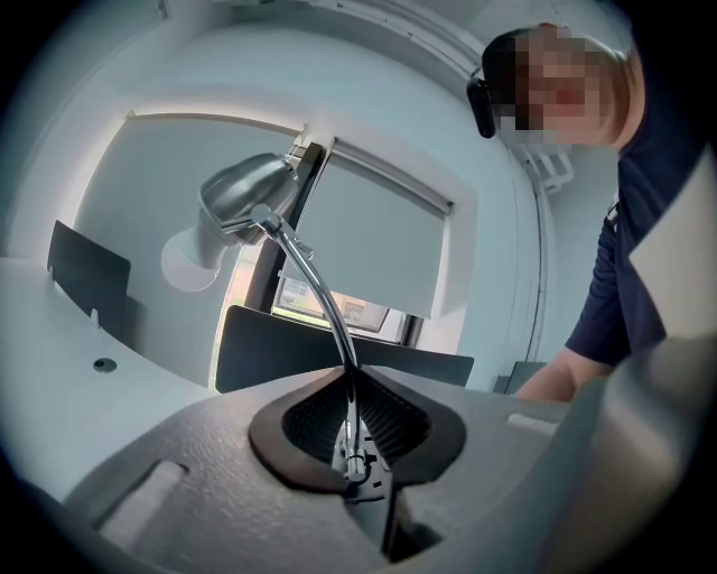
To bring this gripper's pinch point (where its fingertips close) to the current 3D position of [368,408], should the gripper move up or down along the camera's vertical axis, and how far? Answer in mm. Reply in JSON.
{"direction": "down", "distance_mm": 27}

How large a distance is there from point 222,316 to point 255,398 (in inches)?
22.45

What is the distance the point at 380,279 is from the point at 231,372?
596mm

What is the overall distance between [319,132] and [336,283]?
0.707m

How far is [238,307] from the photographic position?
1.069 ft

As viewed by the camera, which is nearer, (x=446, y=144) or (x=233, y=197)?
(x=233, y=197)

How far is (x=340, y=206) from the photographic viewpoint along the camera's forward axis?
66.2cm

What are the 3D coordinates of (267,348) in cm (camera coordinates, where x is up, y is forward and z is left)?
(-14.3, 34.3, 20.2)

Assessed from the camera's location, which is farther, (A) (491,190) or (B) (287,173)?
(A) (491,190)

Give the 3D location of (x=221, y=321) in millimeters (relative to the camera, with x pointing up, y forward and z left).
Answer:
(-120, 462, 445)

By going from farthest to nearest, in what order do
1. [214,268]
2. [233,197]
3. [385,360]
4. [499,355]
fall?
[499,355], [385,360], [214,268], [233,197]

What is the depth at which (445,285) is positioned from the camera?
75.5 cm

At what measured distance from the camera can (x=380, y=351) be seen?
0.419 meters

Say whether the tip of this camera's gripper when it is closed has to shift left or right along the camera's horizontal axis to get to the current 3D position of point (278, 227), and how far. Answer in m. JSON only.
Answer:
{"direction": "left", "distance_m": 0.056}

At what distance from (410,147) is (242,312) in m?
0.862

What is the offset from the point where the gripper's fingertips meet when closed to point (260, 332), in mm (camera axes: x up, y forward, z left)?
(-53, 229, 222)

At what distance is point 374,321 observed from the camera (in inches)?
42.20

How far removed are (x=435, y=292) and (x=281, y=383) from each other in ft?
2.712

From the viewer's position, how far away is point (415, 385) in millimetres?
82

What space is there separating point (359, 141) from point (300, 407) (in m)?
0.911

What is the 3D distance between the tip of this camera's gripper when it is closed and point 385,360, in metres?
0.353

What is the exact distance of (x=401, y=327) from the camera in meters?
0.893

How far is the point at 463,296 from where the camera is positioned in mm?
649

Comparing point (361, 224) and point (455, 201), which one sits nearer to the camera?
point (361, 224)

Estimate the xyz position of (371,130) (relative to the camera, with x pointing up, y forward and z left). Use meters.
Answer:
(0.651, 0.567, -0.061)

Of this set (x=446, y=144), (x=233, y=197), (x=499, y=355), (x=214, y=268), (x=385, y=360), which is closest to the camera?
(x=233, y=197)

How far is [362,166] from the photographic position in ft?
2.282
